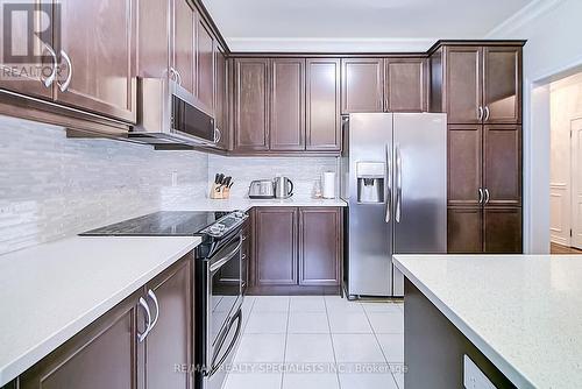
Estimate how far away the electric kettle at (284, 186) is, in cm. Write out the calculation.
Opposite edges: (283, 176), (283, 198)
True size ≈ 24.7 cm
Size in pixels = 198 − 176 = 22 px
Focal length ≈ 350 px
Depth = focal length × true size ÷ size in pixels = 350 × 24.7 ÷ 22 = 393.0 cm
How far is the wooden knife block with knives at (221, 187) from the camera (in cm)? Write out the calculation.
Opposite edges: (223, 173), (214, 199)
True size ≈ 29.8 cm
Size in pixels = √((223 − 214)² + (199 − 173)²) = 28 px
Depth = focal length × true size ÷ size in pixels = 350 × 29.8 ÷ 28 = 372.5 cm
